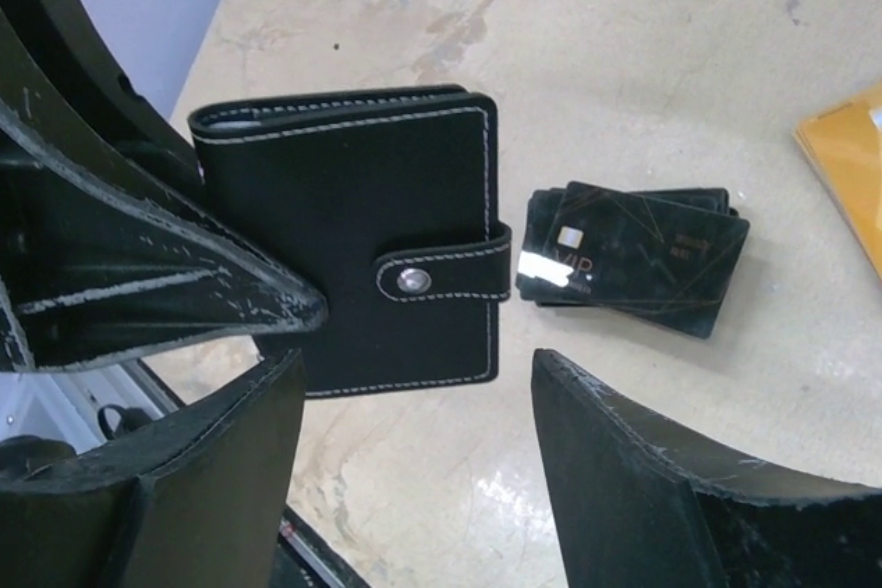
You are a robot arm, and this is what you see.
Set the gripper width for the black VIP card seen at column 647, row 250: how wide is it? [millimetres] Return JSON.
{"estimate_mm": 54}
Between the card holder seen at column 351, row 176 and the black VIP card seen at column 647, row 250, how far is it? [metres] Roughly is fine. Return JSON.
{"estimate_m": 0.17}
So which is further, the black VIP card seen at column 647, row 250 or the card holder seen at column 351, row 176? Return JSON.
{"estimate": "black VIP card"}
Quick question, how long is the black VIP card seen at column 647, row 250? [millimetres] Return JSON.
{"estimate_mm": 84}
